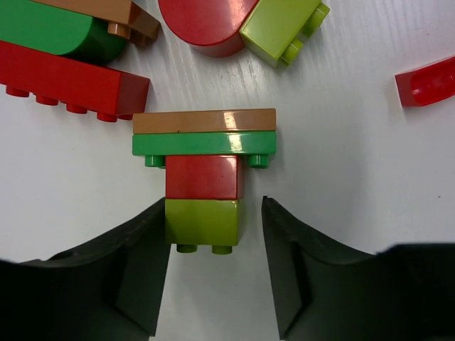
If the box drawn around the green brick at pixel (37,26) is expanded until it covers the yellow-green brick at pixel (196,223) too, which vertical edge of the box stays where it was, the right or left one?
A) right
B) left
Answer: B
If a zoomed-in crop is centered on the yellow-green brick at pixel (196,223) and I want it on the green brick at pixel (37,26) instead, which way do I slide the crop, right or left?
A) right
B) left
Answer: B
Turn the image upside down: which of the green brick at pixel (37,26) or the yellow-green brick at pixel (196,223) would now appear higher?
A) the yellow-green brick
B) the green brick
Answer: A
